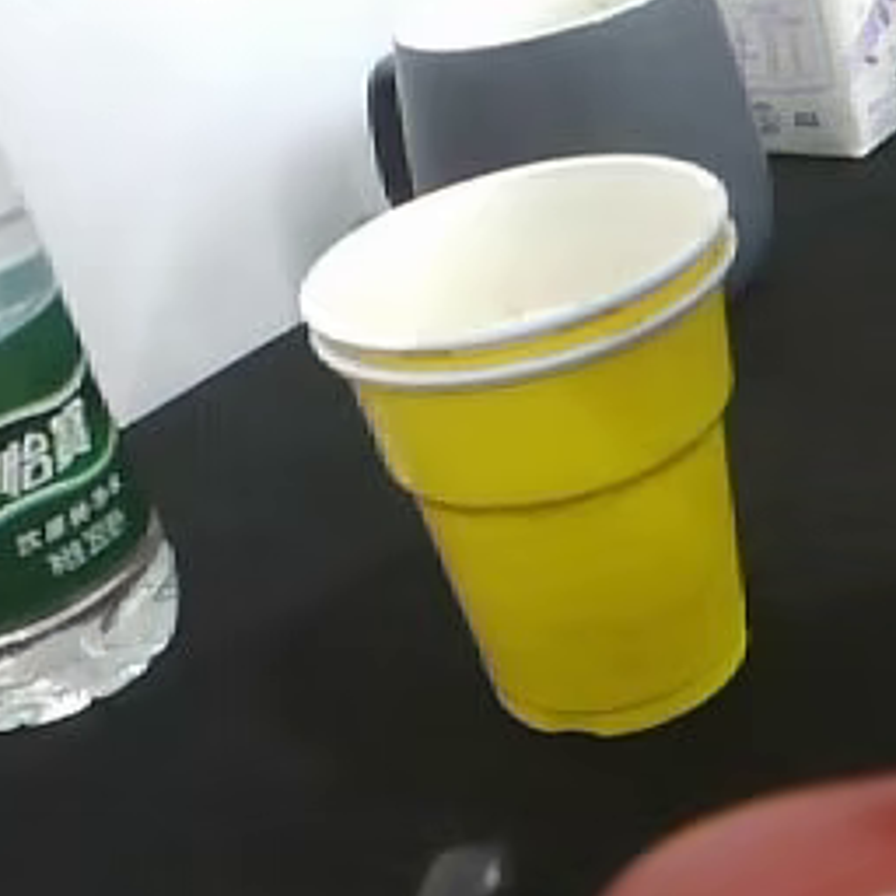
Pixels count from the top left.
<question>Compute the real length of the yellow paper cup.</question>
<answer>10.0 cm</answer>
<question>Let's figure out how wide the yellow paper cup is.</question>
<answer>5.8 cm</answer>
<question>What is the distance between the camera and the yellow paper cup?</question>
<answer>26.6 cm</answer>
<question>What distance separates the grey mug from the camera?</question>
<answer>40.9 cm</answer>
